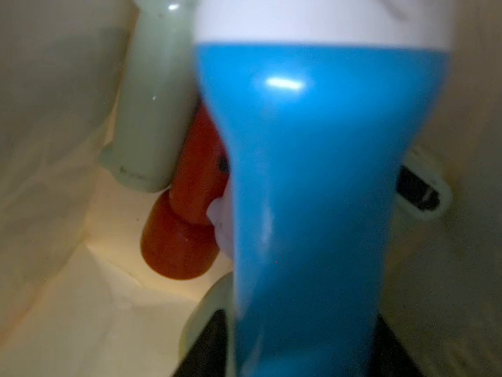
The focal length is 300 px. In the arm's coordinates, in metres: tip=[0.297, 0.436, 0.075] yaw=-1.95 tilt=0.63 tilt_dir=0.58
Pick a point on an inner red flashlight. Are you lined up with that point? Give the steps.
Inner red flashlight: at (186, 223)
Where the gripper would land if lowered vertically: (298, 329)
Error right in the image ≈ -0.072 m
Error up in the image ≈ 0.013 m
Image right, in the arm's axes = (cos(yaw), sin(yaw)) = (cos(-1.95), sin(-1.95)) = (-0.370, -0.929)
Image up, in the arm's axes = (-sin(yaw), cos(yaw)) = (0.929, -0.370)
Move = error right * image right + error up * image up = -0.072 * (-0.370, -0.929) + 0.013 * (0.929, -0.370) = (0.039, 0.062) m
New position = tip + move = (0.297, 0.436) + (0.039, 0.062) = (0.336, 0.498) m
Distance to move = sqrt(0.039^2 + 0.062^2) = 0.073 m
Lined up (within 0.02 m)? 0.073 >= 0.02, so no
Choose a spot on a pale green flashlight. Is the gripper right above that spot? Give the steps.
Pale green flashlight: at (156, 99)
Where the gripper would land if lowered vertically: (298, 329)
Error right in the image ≈ -0.073 m
Error up in the image ≈ 0.069 m
Image right, in the arm's axes = (cos(yaw), sin(yaw)) = (cos(-1.95), sin(-1.95)) = (-0.370, -0.929)
Image up, in the arm's axes = (-sin(yaw), cos(yaw)) = (0.929, -0.370)
Move = error right * image right + error up * image up = -0.073 * (-0.370, -0.929) + 0.069 * (0.929, -0.370) = (0.091, 0.042) m
New position = tip + move = (0.297, 0.436) + (0.091, 0.042) = (0.388, 0.478) m
Distance to move = sqrt(0.091^2 + 0.042^2) = 0.100 m
Lined up (within 0.02 m)? 0.100 >= 0.02, so no
